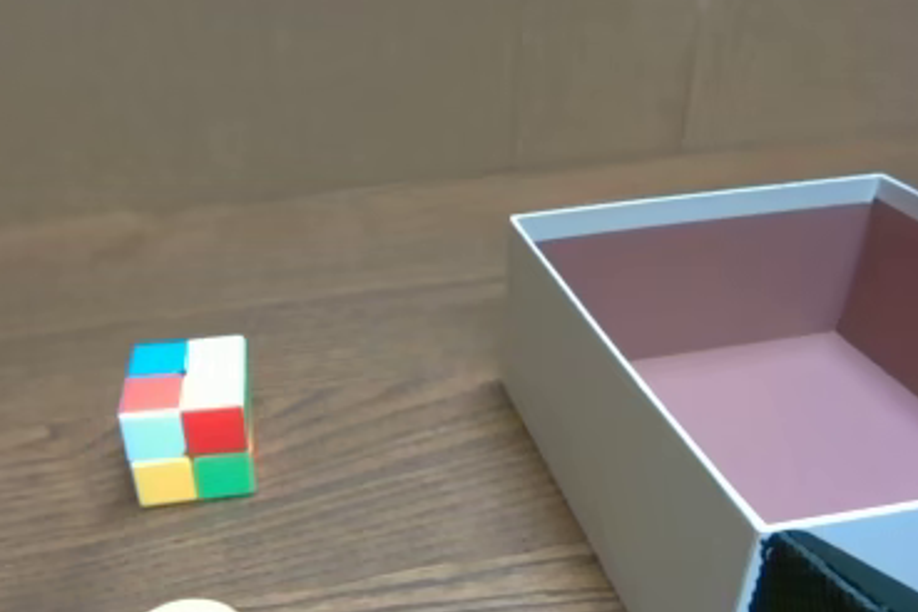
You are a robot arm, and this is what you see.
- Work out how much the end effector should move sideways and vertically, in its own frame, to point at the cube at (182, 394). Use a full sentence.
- The alignment correction needed for the cube at (182, 394) in the gripper's frame is 2.9 in to the left and 4.5 in down.
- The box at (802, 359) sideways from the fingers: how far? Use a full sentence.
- For the fingers to line up with the box at (802, 359), the hand should shift 8.8 in to the right.
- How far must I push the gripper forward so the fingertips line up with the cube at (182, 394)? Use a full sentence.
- The cube at (182, 394) lies ahead of the gripper tips, along the gripper axis, by 7.8 in.
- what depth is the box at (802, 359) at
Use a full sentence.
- From the look of it, the box at (802, 359) is 16.2 in from the camera.
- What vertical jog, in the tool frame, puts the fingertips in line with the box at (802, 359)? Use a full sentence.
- The up/down offset of the box at (802, 359) from the tool axis, in the gripper's own frame, is 5.9 in down.
